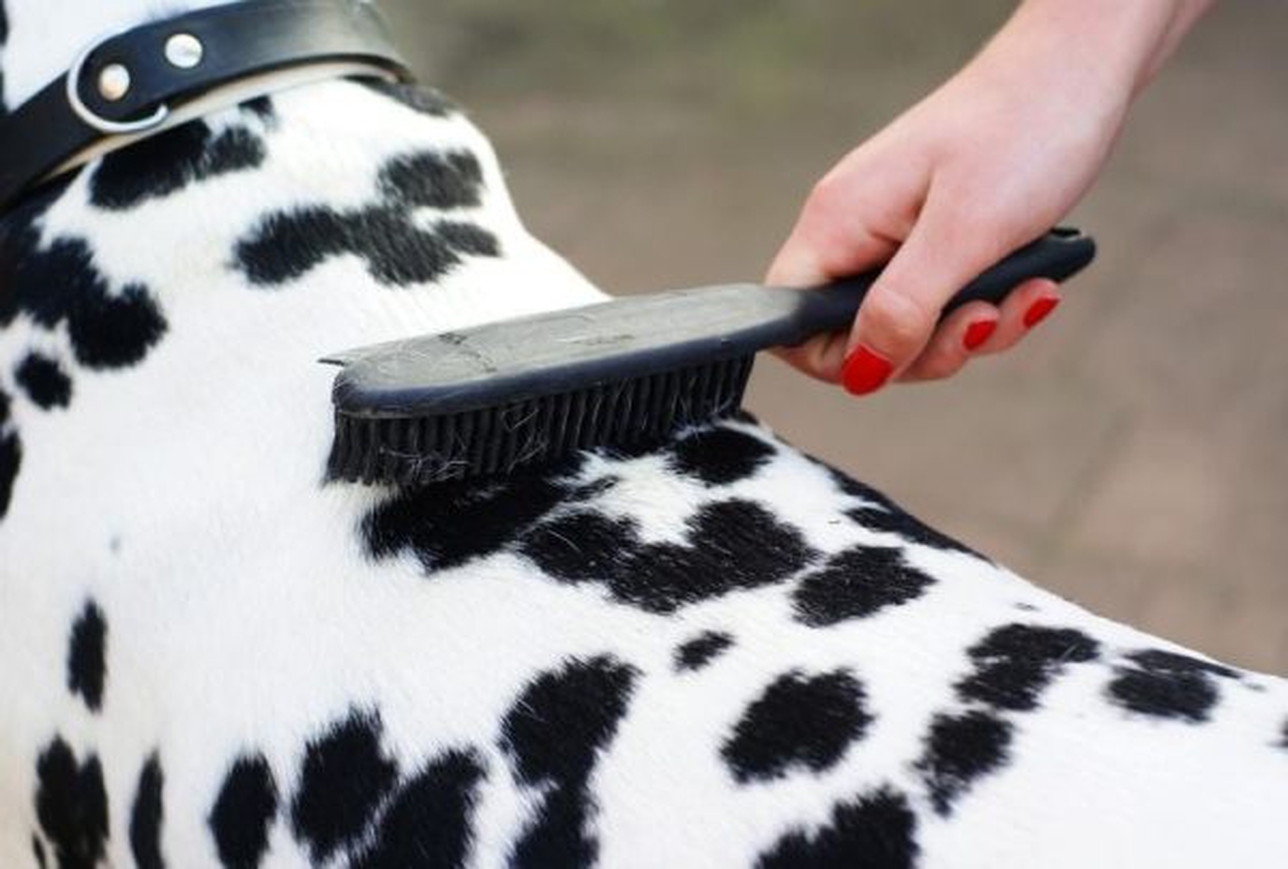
Input: How far away does the grooming brush located at (595, 370) sit from the point where this was shot?
1: 19.4 centimeters 2: 80.5 centimeters 3: 39.5 centimeters
Output: 2
Input: What is the true length of the grooming brush located at (595, 370), not its size in pixels?
1: 219.9 centimeters 2: 21.5 centimeters 3: 46.7 centimeters 4: 101.3 centimeters
Output: 2
